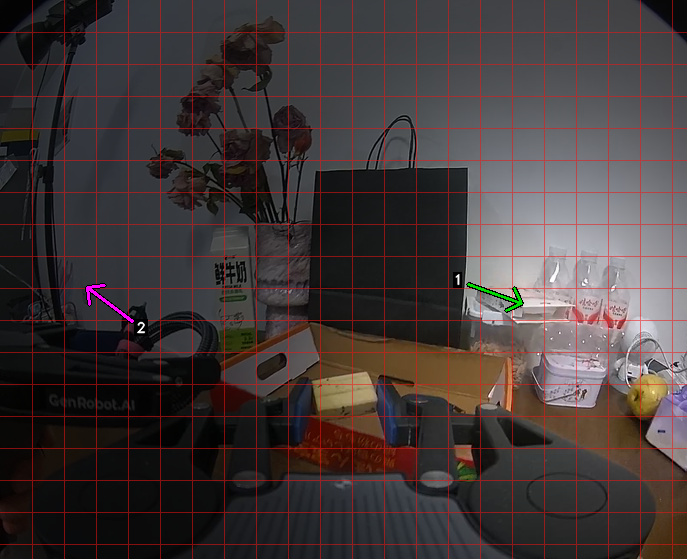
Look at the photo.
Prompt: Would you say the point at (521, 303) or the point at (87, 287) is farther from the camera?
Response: The point at (87, 287).

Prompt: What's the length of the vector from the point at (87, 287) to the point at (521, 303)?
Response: 162.7 cm.

